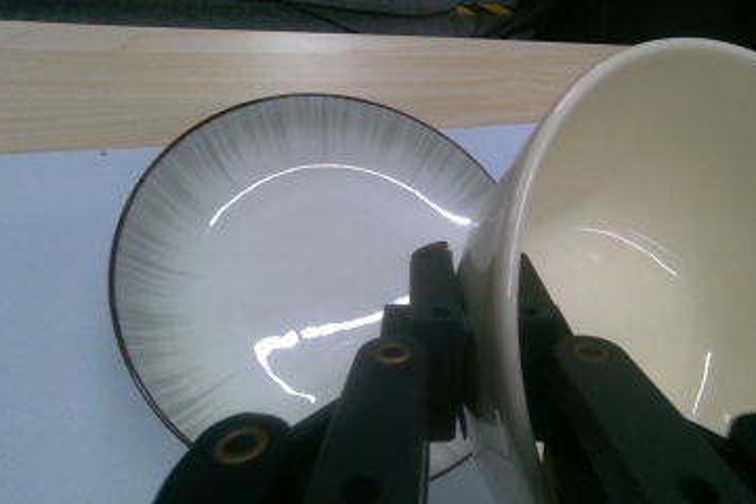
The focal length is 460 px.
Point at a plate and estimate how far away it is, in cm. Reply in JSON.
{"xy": [292, 261], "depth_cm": 20.9}
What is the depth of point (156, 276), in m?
0.174
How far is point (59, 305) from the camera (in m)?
0.176
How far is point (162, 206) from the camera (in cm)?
18.1
